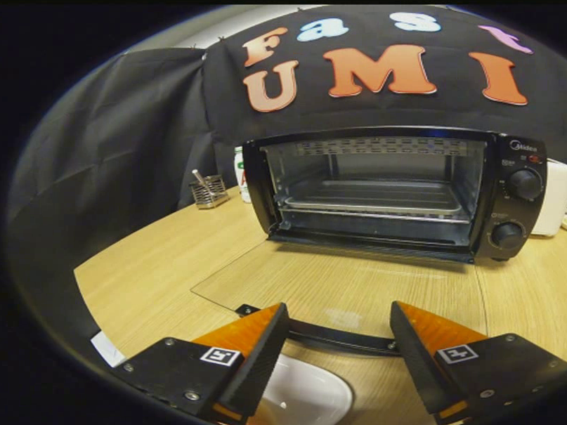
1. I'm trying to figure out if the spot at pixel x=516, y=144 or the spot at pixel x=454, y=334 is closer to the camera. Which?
spot at pixel x=454, y=334
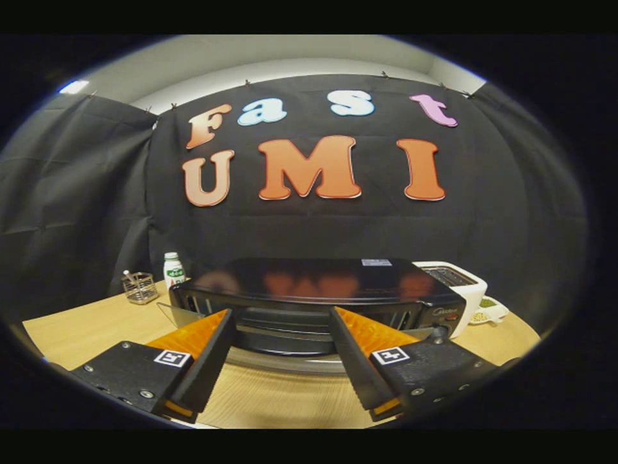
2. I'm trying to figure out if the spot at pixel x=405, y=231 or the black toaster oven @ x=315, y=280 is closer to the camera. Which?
black toaster oven @ x=315, y=280
